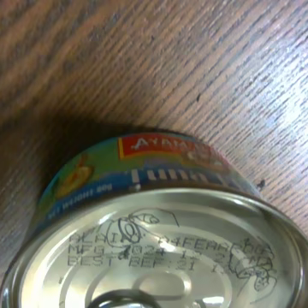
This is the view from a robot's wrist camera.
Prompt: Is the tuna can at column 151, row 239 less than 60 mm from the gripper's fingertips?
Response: Yep.

